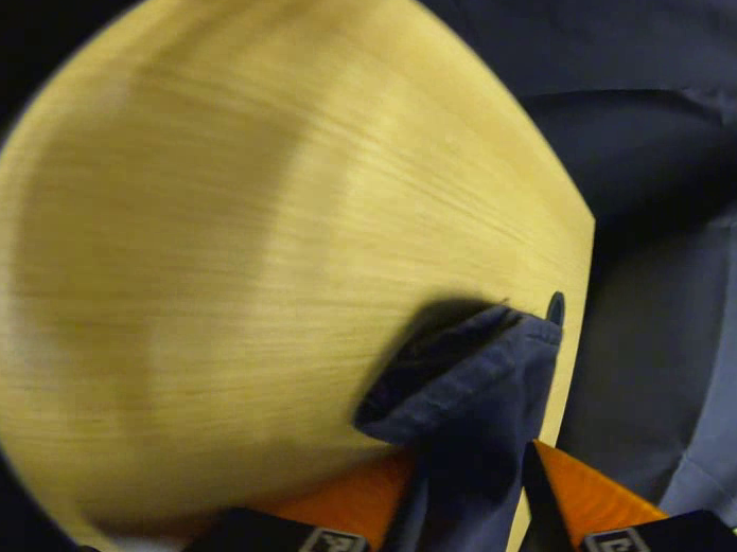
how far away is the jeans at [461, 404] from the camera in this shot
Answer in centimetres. 11.1
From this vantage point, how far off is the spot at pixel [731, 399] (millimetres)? 180
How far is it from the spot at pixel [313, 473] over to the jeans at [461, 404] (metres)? 0.060
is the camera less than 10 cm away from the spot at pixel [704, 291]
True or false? false
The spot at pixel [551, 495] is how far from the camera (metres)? 0.071
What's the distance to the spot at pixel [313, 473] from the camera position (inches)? 3.4
